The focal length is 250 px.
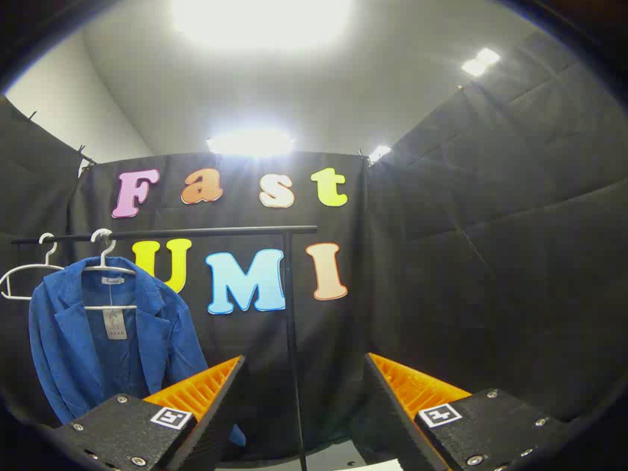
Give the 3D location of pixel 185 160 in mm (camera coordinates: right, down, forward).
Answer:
(-731, -501, 1175)

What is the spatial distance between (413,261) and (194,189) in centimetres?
111.5

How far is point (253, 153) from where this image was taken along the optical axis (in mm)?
1276

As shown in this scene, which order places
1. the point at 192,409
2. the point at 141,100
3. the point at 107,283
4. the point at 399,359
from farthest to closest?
the point at 141,100
the point at 399,359
the point at 107,283
the point at 192,409

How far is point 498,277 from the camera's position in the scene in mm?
507

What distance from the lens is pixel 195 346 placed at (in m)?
0.467

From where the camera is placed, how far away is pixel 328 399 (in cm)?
90.6

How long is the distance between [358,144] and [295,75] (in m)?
1.429

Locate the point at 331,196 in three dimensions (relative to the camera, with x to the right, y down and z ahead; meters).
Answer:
(0.091, -0.233, 1.247)

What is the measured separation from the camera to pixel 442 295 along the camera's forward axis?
0.709 meters

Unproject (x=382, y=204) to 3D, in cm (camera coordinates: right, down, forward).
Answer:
(34.3, -17.6, 115.2)

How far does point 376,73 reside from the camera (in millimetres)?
1706

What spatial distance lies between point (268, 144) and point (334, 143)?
85.8cm

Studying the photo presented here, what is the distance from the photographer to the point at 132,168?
3.517 feet

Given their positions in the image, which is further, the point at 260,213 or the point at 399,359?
the point at 260,213

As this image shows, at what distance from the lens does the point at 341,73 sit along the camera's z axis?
174.9 cm

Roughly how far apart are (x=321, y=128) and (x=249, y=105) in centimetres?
90.3

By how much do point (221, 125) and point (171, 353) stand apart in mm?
2781

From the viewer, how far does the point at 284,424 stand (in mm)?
754

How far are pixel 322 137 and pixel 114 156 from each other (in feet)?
8.351

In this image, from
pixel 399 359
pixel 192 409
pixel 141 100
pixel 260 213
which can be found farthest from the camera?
pixel 141 100

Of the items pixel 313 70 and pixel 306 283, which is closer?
pixel 306 283
